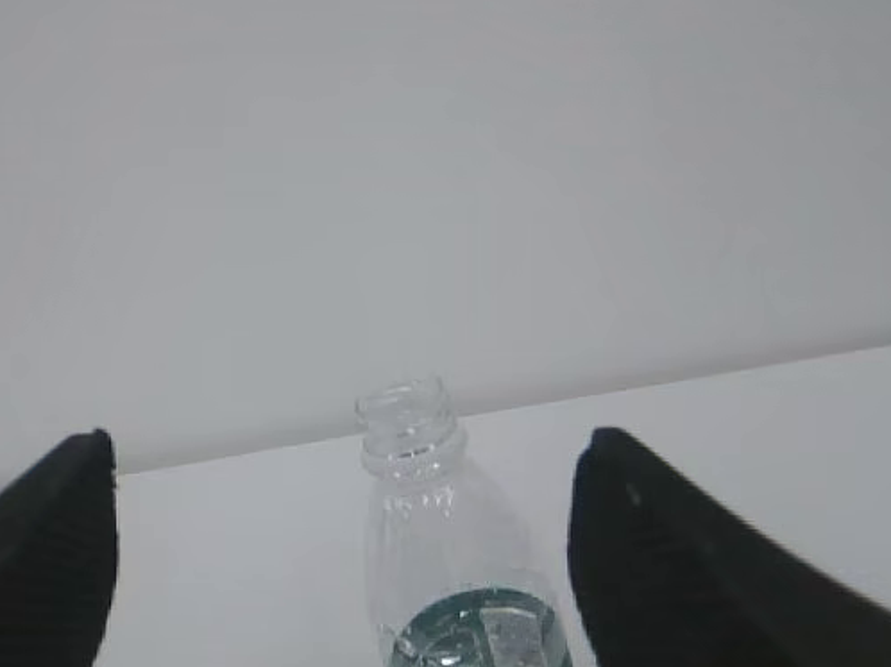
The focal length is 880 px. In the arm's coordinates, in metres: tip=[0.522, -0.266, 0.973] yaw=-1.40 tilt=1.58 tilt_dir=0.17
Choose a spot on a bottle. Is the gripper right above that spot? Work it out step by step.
Bottle: pixel (466, 621)
Where the gripper would land: below the image
Offset right in the image ≈ 0.010 m
Offset up in the image ≈ 0.102 m
Image right, in the arm's axes = (cos(yaw), sin(yaw)) = (cos(-1.40), sin(-1.40)) = (0.170, -0.985)
Image up, in the arm's axes = (-sin(yaw), cos(yaw)) = (0.985, 0.170)
Move = offset right × image right + offset up × image up = 0.010 × (0.170, -0.985) + 0.102 × (0.985, 0.170) = (0.102, 0.007) m
Goal = tip + move = (0.522, -0.266) + (0.102, 0.007) = (0.624, -0.259) m
Length of the move = √(0.102² + 0.007²) = 0.102 m
Lined up (within 0.02 m)? 0.102 ≥ 0.02, so no
